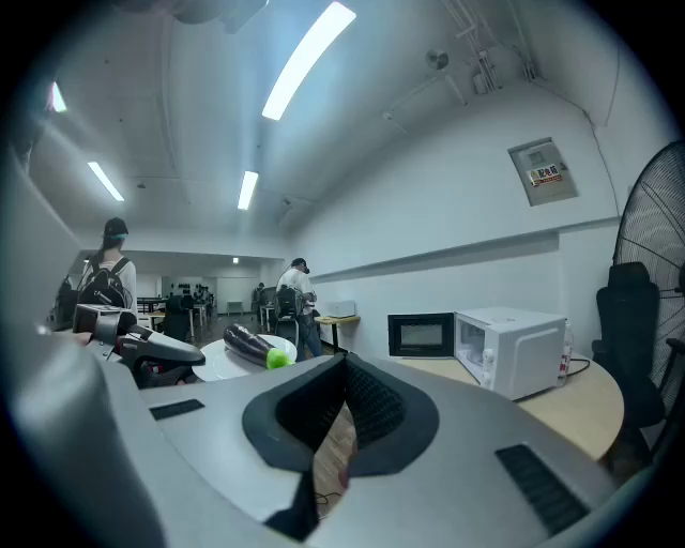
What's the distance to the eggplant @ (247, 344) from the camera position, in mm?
215
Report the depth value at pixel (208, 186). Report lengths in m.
2.454
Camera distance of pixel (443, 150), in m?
1.293
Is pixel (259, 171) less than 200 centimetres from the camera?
No.
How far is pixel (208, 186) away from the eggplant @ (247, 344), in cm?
392.9
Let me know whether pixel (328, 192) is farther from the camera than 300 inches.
No.
